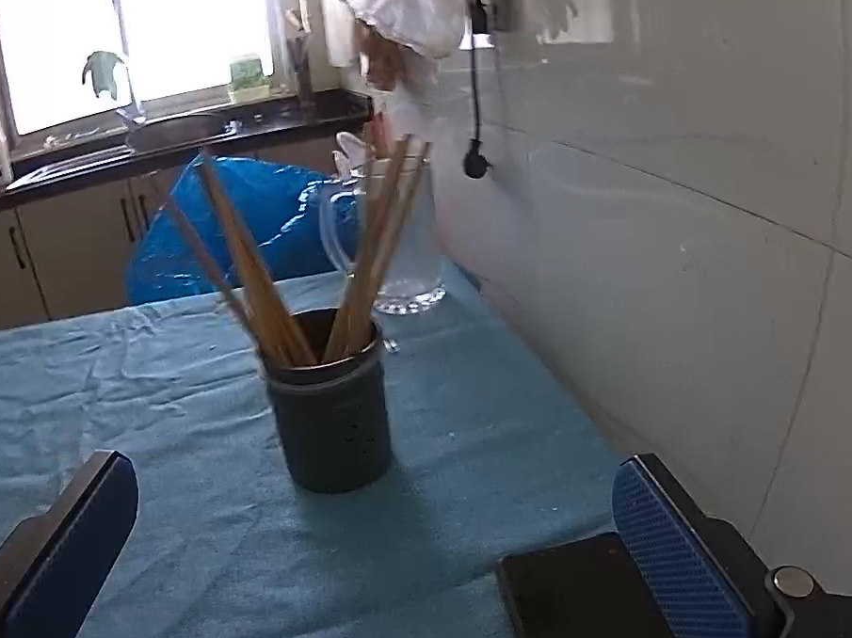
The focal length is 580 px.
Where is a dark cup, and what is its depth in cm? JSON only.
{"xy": [329, 408], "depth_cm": 34.1}
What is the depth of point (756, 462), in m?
0.36
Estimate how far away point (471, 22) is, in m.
0.69
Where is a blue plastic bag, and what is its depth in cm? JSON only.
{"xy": [278, 200], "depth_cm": 96.6}
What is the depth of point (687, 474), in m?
0.46
